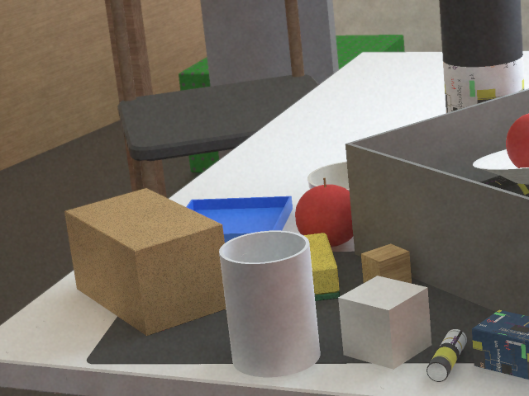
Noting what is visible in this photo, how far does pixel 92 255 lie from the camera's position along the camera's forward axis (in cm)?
134.1

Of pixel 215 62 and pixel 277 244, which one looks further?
pixel 215 62

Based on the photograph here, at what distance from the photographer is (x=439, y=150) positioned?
144.6cm

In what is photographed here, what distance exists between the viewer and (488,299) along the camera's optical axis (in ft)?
4.107

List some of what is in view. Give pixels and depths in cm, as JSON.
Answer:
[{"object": "block", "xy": [387, 263], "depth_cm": 130.4}]

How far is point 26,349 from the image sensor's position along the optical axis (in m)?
1.279

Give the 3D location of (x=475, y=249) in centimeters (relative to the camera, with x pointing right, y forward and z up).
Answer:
(19.2, 124.8, -4.7)

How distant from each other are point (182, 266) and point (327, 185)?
22.8 cm

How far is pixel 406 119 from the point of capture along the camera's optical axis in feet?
6.152

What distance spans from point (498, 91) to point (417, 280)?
0.269m

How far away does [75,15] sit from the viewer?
4.428m

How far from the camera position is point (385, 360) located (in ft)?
3.813

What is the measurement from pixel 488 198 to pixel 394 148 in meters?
0.215

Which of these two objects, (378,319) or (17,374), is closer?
(378,319)

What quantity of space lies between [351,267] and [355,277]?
27 millimetres

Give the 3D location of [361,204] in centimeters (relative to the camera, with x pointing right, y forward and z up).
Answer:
(9.8, 138.4, -0.6)

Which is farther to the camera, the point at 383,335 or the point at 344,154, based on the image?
the point at 344,154

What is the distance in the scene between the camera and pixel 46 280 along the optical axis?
130.37 inches
